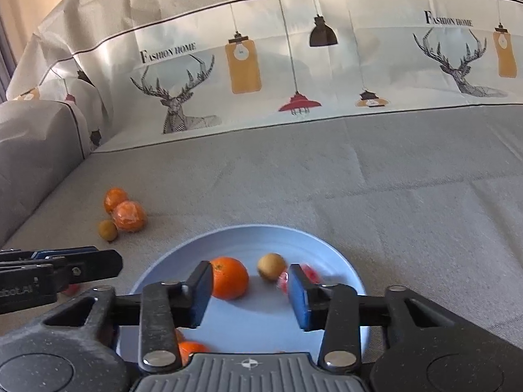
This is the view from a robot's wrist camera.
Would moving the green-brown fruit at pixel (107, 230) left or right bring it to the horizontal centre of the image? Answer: Right
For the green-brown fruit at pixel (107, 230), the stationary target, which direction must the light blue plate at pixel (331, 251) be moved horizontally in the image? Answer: Left
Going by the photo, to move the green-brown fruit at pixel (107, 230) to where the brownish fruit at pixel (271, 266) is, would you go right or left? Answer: Right
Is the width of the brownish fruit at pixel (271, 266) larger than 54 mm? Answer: No
